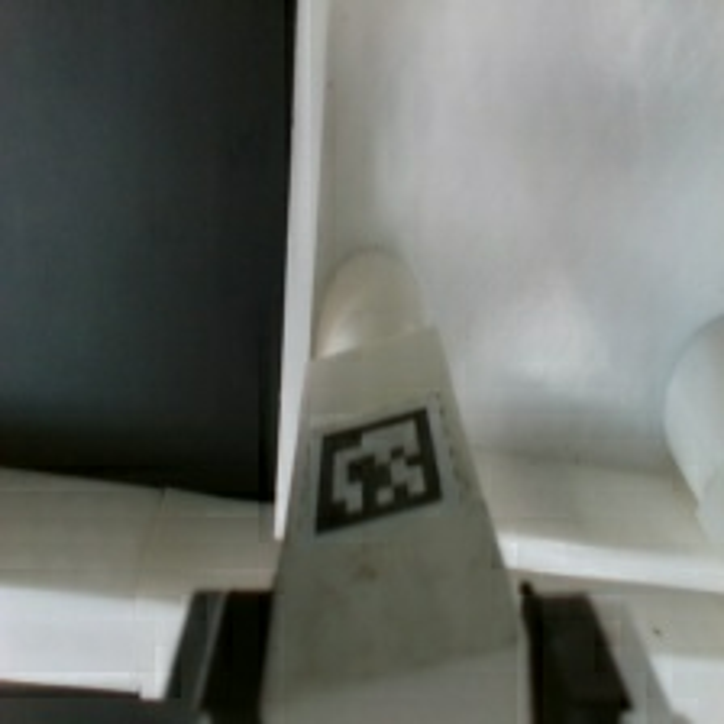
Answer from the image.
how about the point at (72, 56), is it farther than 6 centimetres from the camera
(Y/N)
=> Y
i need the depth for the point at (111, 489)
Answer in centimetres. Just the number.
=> 16.5
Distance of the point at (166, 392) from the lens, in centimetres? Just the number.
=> 15.9
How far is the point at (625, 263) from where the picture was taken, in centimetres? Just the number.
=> 15.4
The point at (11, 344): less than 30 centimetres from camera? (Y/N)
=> Y
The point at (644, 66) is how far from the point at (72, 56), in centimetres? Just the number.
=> 15.2
